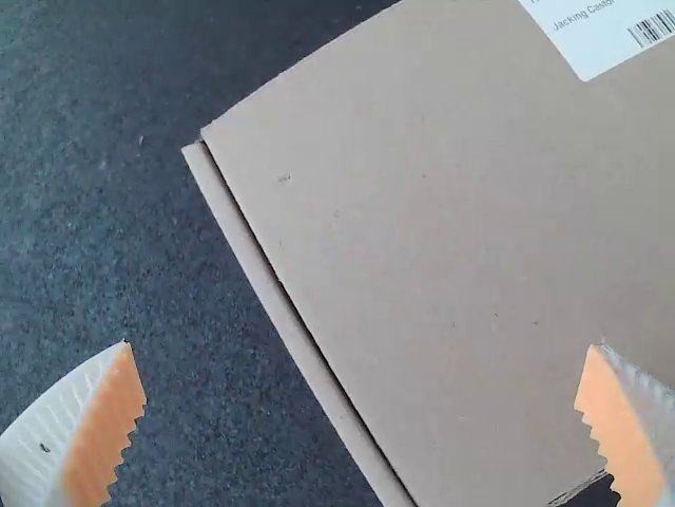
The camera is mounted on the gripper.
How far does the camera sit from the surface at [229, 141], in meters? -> The camera is 0.146 m from the surface at [229, 141].
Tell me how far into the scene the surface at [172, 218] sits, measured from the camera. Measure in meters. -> About 0.250 m.
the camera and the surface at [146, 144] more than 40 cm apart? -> no
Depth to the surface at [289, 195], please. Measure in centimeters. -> Depth: 14.0 cm.
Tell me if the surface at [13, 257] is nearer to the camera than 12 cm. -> no
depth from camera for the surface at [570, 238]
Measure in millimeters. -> Roughly 125 mm.
